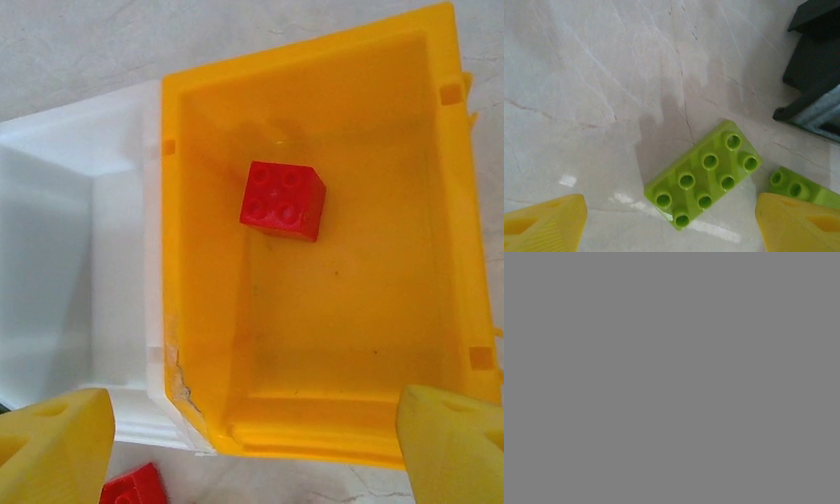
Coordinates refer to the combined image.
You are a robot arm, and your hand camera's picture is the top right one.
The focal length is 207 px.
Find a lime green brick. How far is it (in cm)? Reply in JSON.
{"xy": [703, 173], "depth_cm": 11.2}
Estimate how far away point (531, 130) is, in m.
0.111
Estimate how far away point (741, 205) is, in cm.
12.9
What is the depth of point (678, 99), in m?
0.116
